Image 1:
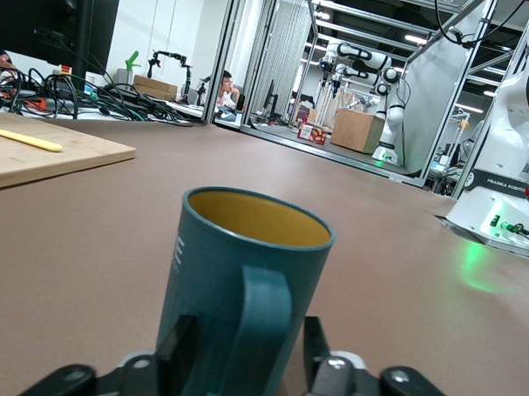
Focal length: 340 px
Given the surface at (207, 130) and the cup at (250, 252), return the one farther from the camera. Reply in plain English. It's the surface at (207, 130).
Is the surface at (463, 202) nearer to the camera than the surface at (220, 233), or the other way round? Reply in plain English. Pretty sure it's the surface at (220, 233).
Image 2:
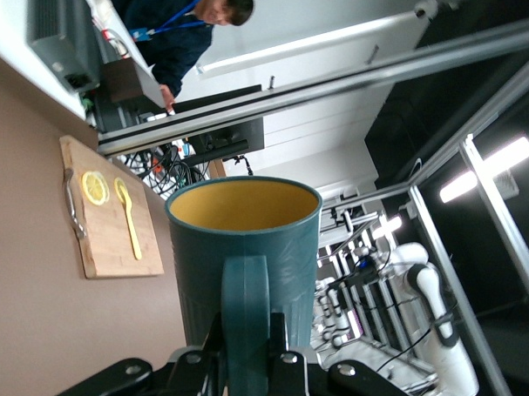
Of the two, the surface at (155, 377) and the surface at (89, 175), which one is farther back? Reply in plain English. I think the surface at (89, 175).
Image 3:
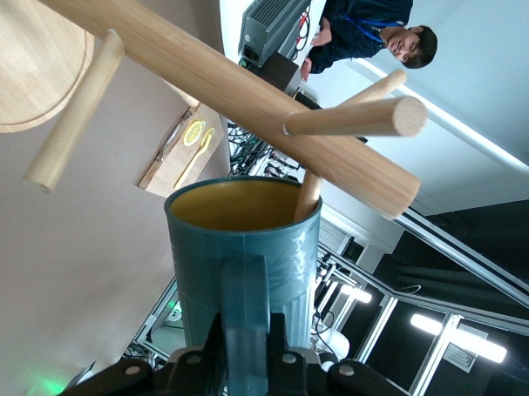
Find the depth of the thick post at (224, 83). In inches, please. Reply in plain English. The depth is 5.9 inches.
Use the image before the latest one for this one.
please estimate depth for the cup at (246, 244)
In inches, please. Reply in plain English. It's roughly 5.1 inches from the lens.
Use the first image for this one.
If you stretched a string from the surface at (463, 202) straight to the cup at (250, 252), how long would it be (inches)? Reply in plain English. Estimated: 32.1 inches.
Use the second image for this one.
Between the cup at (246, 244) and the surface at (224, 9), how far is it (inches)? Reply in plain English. Somewhere around 73.0 inches.
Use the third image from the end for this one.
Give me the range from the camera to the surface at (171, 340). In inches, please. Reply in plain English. 5.2 inches from the camera.
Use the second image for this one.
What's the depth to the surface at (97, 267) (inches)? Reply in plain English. 20.4 inches from the camera.
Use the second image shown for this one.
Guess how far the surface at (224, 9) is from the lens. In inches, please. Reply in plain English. It's about 67.0 inches away.
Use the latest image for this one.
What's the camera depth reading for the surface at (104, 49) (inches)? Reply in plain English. 5.8 inches or so.
